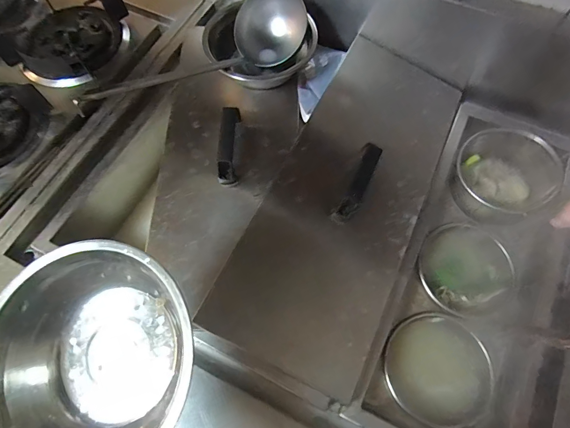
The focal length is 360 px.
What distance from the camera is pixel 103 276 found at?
13.35 inches

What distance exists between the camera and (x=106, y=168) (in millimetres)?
629

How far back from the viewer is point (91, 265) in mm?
333

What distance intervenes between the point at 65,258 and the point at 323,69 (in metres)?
0.523

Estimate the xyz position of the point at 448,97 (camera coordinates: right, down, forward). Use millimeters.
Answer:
(300, -214, 658)

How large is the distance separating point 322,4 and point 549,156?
48.6cm

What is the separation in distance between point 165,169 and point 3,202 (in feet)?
0.909

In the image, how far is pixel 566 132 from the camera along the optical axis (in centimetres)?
62.2

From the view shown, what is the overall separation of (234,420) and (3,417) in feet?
0.821

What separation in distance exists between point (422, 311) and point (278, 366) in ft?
0.820

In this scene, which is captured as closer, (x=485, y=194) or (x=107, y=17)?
(x=485, y=194)

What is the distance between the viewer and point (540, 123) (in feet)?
2.071

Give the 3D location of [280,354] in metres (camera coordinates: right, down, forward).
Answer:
(-0.007, 0.189, 0.480)

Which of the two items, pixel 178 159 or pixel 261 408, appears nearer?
pixel 261 408

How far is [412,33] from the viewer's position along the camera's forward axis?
0.641 metres

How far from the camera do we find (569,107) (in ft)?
1.972

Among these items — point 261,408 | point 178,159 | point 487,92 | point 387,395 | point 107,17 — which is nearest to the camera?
point 261,408

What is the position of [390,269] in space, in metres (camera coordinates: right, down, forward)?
(0.154, 0.080, 0.521)

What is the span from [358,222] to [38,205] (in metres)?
0.528

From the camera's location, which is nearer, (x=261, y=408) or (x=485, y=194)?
(x=261, y=408)

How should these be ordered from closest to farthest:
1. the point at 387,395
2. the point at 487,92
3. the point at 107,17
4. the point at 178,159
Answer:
the point at 387,395, the point at 178,159, the point at 487,92, the point at 107,17

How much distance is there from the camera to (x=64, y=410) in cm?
32.3

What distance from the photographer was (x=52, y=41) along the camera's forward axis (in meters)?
0.692
